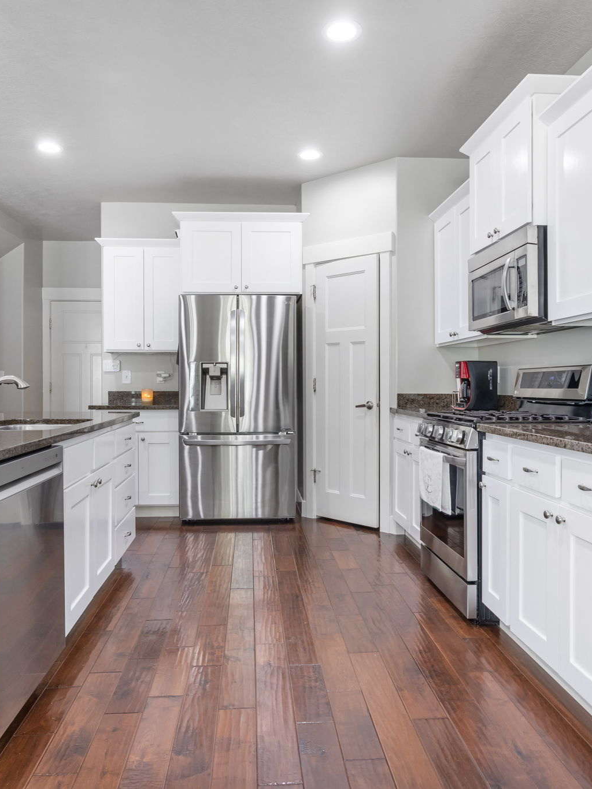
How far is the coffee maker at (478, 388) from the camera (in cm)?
352.9
